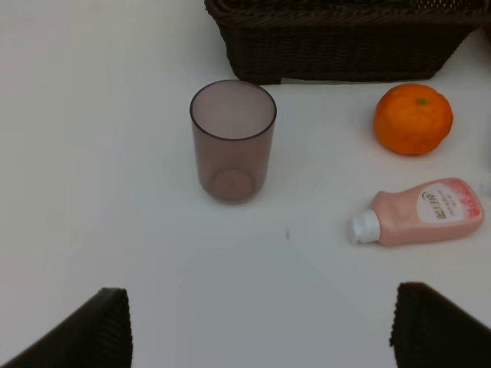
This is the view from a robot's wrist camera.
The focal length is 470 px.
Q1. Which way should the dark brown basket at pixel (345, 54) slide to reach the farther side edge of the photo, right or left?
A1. left

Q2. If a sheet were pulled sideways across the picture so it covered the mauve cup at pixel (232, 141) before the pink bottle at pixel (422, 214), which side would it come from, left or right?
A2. left

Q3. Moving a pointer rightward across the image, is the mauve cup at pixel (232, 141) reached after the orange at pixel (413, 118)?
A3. no

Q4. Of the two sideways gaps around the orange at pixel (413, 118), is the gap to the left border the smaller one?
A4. no

